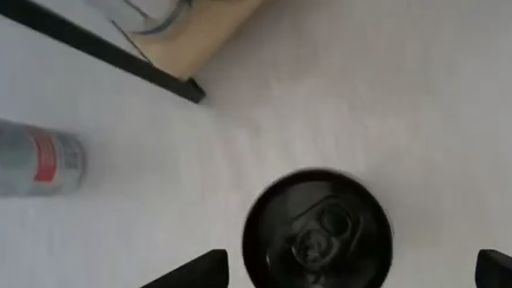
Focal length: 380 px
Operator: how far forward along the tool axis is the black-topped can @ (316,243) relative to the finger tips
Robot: roughly 0.8 inches
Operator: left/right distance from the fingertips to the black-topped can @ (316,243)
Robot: left by 0.4 inches
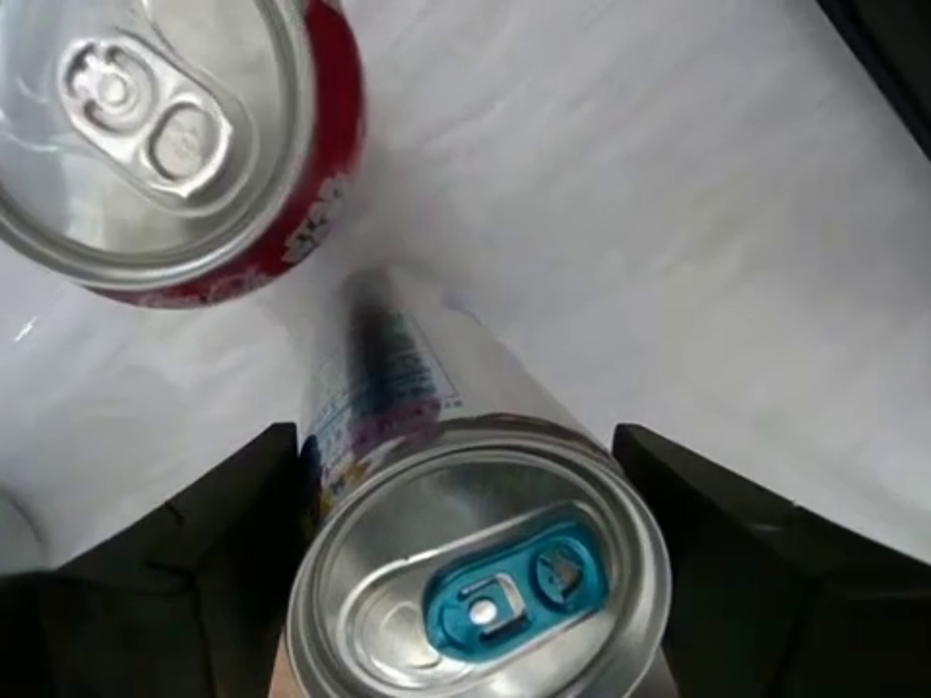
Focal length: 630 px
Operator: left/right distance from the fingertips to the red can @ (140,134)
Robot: left by 1.8 inches
